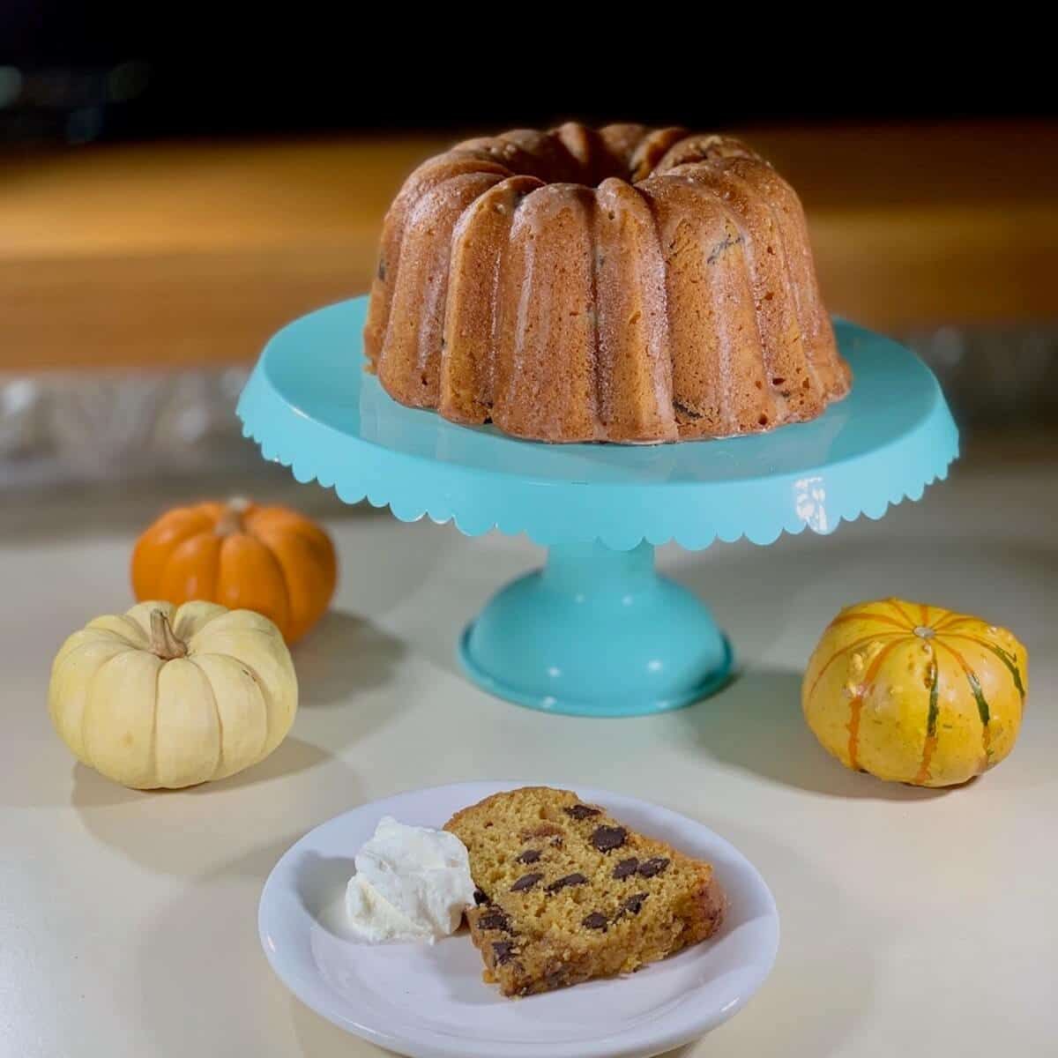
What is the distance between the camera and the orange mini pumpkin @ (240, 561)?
115.9 centimetres
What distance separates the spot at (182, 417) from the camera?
146.5 centimetres
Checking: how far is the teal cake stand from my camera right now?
101.5 centimetres
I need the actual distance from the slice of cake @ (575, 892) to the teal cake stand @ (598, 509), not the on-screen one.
15.3 centimetres
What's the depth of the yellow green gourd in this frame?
104.0 centimetres
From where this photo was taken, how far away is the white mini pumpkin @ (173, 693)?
103.2 centimetres
